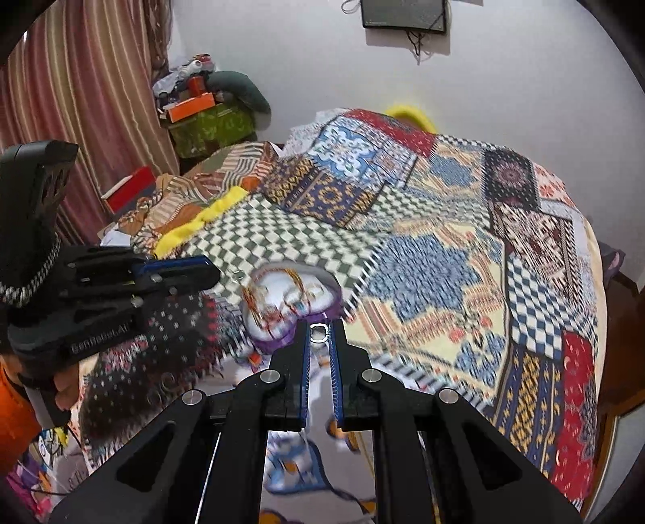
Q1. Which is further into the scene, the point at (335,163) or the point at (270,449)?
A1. The point at (335,163).

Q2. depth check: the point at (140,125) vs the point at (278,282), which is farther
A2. The point at (140,125).

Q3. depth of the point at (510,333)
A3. 0.186 m.

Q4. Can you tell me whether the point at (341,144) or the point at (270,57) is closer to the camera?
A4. The point at (341,144).

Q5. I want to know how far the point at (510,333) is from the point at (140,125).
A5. 1.990 m.

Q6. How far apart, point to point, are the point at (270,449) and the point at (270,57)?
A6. 1.714 m.

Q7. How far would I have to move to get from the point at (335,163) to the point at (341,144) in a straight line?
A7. 0.056 m.

